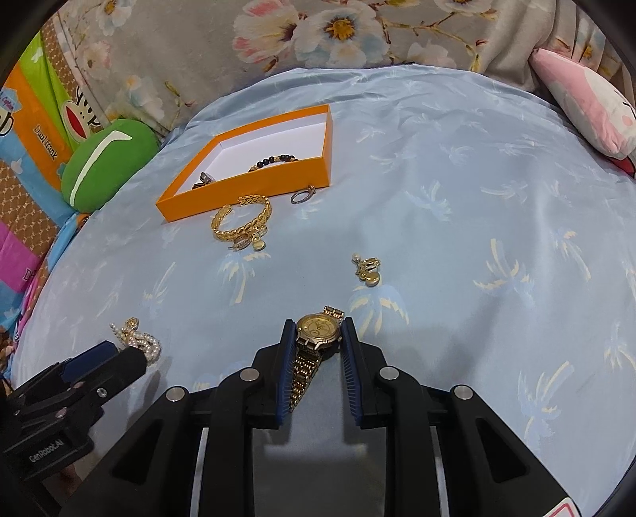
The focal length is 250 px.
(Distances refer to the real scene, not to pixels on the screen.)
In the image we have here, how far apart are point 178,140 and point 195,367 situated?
24.28 inches

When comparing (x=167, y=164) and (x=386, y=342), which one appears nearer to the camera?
(x=386, y=342)

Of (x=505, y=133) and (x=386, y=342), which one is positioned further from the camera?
(x=505, y=133)

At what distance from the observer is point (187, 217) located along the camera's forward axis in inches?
10.03

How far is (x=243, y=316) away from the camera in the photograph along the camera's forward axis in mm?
149

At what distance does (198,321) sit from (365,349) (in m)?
0.119

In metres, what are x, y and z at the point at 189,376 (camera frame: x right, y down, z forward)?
(-0.081, 0.068, 0.127)

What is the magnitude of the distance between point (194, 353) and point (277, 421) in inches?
3.92

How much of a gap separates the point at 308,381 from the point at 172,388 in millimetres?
65

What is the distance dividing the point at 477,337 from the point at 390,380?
0.065 metres

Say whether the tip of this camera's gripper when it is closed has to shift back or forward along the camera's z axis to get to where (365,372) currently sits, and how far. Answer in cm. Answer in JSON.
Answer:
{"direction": "back", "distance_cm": 4.8}

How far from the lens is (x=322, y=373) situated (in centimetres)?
11.5

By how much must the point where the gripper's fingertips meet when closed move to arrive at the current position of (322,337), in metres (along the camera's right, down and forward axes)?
(0.000, -0.003, -0.013)

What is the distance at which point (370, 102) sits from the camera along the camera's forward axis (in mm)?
368

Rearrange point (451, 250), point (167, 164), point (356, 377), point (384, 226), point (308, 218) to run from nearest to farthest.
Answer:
point (356, 377) → point (451, 250) → point (384, 226) → point (308, 218) → point (167, 164)

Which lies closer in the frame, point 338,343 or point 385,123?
point 338,343

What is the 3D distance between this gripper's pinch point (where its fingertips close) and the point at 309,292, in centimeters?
3.1

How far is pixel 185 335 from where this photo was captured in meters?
0.149

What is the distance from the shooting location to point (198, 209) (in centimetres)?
24.5

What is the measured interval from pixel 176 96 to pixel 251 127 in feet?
1.343

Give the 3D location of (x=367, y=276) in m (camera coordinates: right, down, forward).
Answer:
(0.028, 0.006, 0.146)

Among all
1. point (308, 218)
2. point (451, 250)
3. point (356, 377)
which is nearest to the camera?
point (356, 377)

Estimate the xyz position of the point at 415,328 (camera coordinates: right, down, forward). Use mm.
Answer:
(50, 32, 120)

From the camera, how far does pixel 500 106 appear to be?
0.298m

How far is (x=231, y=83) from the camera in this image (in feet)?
1.603

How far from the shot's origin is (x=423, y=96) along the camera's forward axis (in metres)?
0.330

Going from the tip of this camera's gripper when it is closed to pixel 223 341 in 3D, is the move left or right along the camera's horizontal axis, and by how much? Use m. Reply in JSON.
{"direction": "left", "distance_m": 0.060}
